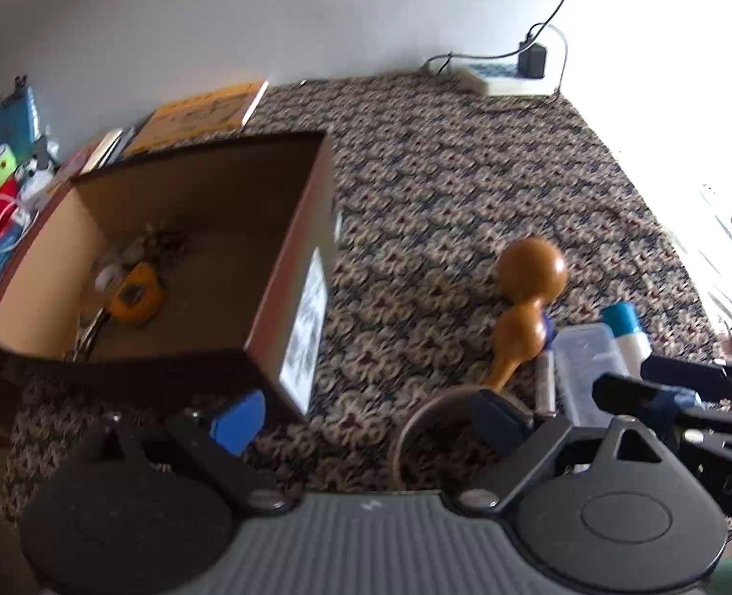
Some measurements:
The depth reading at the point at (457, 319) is 27.4 cm.
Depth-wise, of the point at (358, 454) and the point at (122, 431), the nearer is the point at (122, 431).
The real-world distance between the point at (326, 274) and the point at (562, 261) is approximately 18.1 cm.
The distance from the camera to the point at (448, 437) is 22.5 cm.
